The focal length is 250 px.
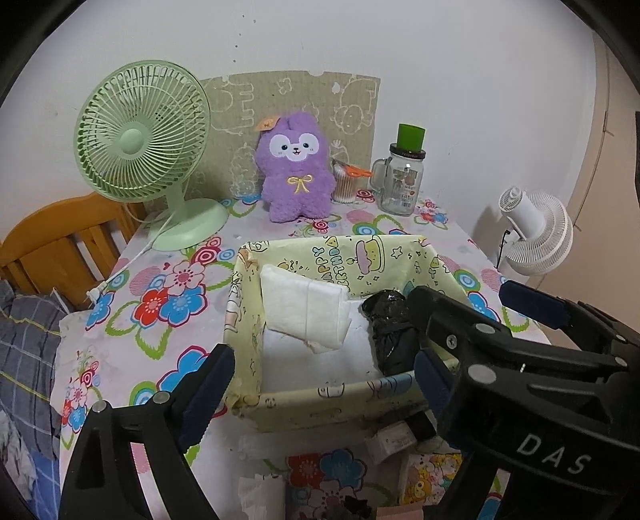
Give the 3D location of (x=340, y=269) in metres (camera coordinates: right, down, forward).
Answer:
(0.019, -0.011, 0.263)

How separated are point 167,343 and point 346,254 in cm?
23.7

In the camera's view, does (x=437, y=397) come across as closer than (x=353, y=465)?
Yes

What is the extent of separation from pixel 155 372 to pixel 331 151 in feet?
1.741

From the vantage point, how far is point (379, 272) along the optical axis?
0.271m

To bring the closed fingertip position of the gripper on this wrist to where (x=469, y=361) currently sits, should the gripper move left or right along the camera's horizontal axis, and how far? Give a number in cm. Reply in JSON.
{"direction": "right", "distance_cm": 3.8}

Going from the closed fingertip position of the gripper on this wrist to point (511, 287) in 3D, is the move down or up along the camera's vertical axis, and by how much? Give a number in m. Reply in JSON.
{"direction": "up", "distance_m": 0.030}

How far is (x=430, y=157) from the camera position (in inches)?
21.46

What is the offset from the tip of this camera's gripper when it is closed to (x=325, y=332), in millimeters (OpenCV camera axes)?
(2, 14, 96)

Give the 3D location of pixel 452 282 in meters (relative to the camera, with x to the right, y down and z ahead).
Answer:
(0.119, 0.002, 0.204)

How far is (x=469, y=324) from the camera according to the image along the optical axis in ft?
0.251

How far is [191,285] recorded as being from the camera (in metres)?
0.321

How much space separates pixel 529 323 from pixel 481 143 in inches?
21.30

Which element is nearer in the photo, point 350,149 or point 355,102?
point 355,102

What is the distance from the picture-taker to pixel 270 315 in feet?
0.823

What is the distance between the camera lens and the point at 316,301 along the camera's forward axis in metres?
0.217

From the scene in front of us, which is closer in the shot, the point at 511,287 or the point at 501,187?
the point at 511,287

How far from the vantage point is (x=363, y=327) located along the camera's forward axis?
0.895 ft

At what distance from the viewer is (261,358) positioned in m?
0.227

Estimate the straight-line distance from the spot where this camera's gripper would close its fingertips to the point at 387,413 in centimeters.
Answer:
10.6

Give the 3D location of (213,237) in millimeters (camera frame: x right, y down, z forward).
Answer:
(-197, -77, 409)

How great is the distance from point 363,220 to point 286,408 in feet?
1.313

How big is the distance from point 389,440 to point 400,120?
0.602 meters

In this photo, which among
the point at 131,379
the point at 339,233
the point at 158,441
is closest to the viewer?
the point at 158,441

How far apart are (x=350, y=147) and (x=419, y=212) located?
0.217 meters

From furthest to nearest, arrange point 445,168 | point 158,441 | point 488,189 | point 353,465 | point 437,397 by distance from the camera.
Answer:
point 488,189 > point 445,168 > point 353,465 > point 437,397 > point 158,441

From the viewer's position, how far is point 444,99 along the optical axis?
433mm
